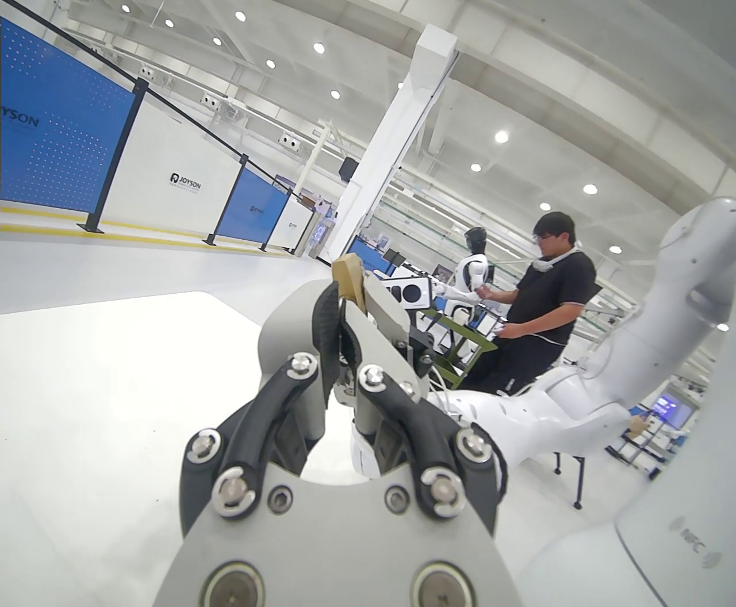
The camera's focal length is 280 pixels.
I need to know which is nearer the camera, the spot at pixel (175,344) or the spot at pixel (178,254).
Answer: the spot at pixel (175,344)
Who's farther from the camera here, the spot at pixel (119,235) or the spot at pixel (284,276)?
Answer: the spot at pixel (284,276)
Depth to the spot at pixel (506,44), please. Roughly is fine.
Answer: 2.9 m
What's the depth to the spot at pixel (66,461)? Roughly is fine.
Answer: 0.2 m
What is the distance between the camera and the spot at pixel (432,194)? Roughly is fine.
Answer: 6.0 m
